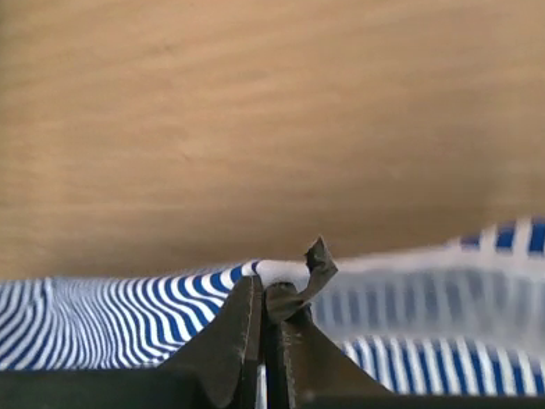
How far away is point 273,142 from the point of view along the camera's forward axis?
351mm

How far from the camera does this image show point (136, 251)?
0.419 m

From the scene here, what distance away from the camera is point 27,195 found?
49.7 centimetres

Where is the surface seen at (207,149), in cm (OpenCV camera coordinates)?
(-4.5, -3.8, 38.0)

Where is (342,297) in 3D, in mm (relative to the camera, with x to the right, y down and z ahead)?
(39, 52, 304)

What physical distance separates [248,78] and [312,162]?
7.5 centimetres

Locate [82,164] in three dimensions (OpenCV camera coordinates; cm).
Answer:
(-15.8, -3.3, 45.4)

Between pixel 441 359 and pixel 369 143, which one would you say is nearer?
pixel 441 359

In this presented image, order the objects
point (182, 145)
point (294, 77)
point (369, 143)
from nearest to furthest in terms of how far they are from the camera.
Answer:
point (369, 143) < point (294, 77) < point (182, 145)

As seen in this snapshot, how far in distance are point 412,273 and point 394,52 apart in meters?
0.124

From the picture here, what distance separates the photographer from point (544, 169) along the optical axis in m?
0.265

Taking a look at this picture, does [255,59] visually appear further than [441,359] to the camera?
Yes

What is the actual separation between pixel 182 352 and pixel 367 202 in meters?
0.238

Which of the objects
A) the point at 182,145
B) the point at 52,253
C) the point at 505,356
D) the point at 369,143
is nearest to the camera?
the point at 505,356

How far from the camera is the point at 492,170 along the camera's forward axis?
27.8 cm

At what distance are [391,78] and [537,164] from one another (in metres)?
0.092

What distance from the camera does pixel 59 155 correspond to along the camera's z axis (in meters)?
0.471

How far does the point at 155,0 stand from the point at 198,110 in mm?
95

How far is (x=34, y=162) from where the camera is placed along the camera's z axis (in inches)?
19.28

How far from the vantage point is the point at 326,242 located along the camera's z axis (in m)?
0.330

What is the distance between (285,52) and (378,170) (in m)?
0.098

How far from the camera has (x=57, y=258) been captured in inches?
18.57

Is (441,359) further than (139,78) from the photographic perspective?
No
